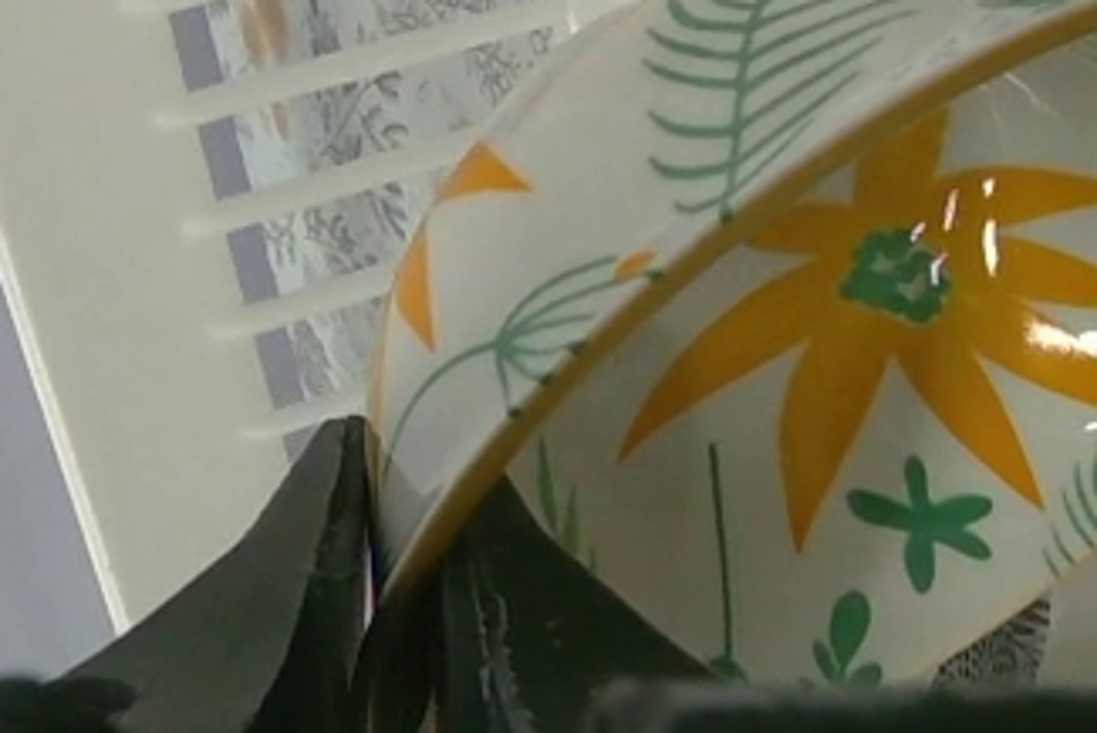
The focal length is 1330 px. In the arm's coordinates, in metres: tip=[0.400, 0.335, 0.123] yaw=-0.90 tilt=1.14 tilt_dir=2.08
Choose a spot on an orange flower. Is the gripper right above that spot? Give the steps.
Orange flower: at (913, 282)
Where the gripper would land: (848, 269)
Gap right in the picture ≈ 0.003 m
Gap up in the picture ≈ -0.003 m
Picture right, in the arm's axes = (cos(yaw), sin(yaw)) = (cos(-0.90), sin(-0.90)) = (0.622, -0.783)
Picture up, in the arm's axes = (-sin(yaw), cos(yaw)) = (0.783, 0.622)
Move = gap right · picture right + gap up · picture up = 0.003 · (0.622, -0.783) + (-0.003) · (0.783, 0.622) = (0.000, -0.004) m
Target = tip + move = (0.400, 0.335) + (0.000, -0.004) = (0.400, 0.331) m
Length of the move = √(0.000² + (-0.004)²) = 0.004 m
Lined up (within 0.02 m)? 0.004 < 0.02, so yes
